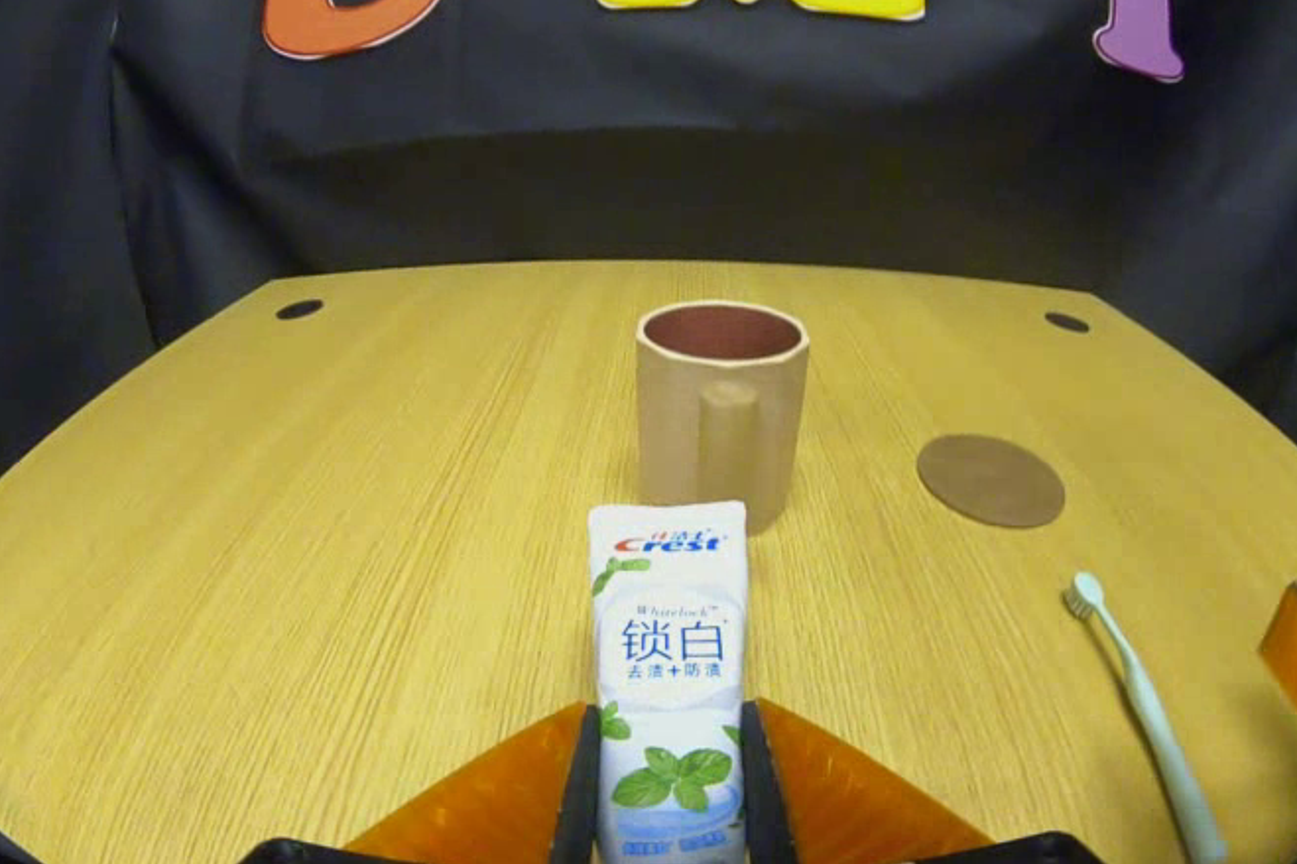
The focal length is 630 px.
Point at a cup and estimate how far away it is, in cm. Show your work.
Position in the image: (711, 439)
Edges: (639, 404), (797, 423)
Size in pixels = sqrt((797 - 639)^2 + (423 - 404)^2) = 159 px
Real size ≈ 6.5 cm
Depth = focal length * real size / size in pixels = 630 * 6.5 / 159 = 25.8 cm
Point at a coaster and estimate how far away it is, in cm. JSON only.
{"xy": [983, 473], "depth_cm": 31.6}
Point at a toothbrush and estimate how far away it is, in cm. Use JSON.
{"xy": [1087, 601], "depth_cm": 22.0}
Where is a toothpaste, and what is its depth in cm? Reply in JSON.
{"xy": [668, 548], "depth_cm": 14.3}
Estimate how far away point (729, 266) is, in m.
0.626
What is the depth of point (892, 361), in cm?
43.1
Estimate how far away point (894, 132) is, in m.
0.562
